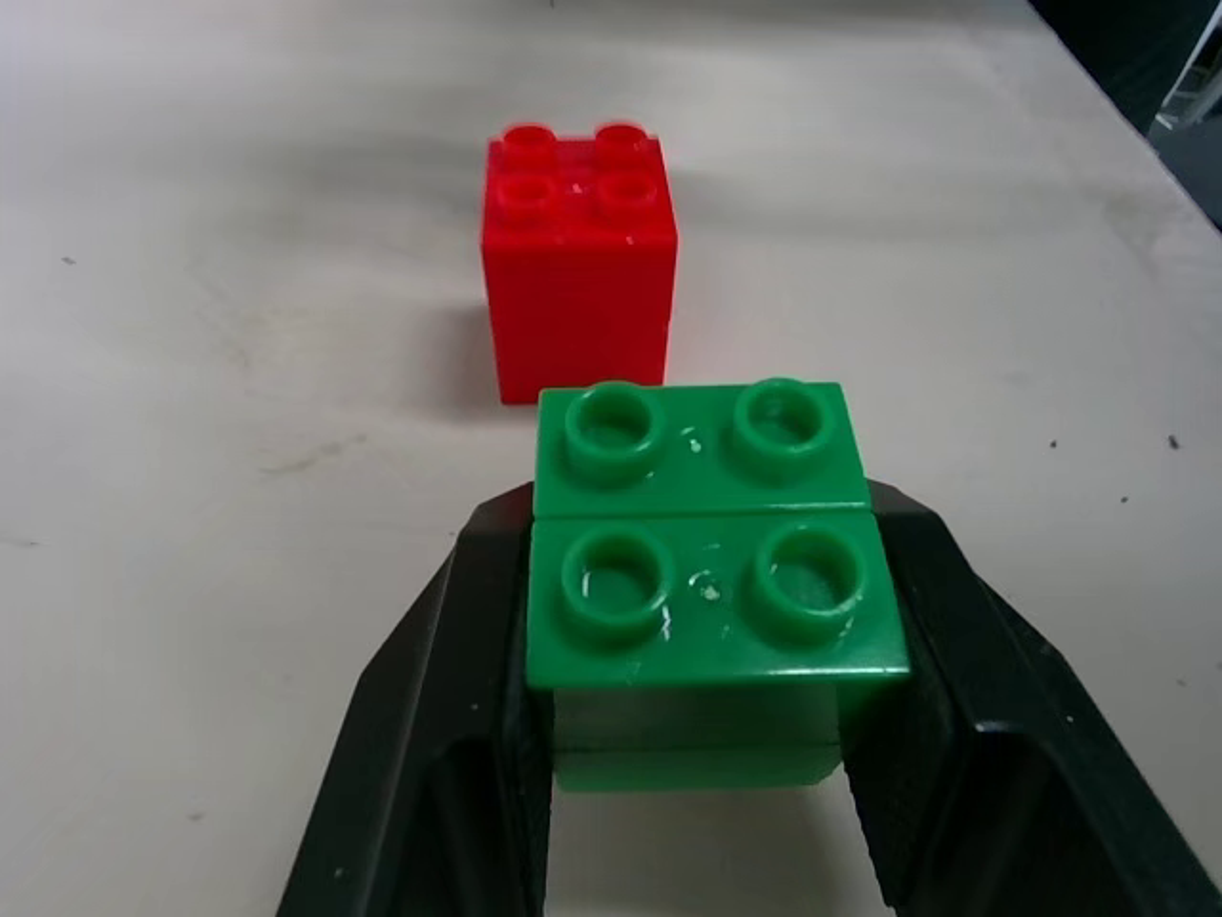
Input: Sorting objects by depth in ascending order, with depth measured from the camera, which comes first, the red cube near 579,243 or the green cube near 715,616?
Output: The green cube.
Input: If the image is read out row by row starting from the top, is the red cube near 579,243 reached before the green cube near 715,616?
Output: Yes.
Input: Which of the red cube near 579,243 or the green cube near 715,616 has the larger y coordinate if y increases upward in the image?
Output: The red cube.
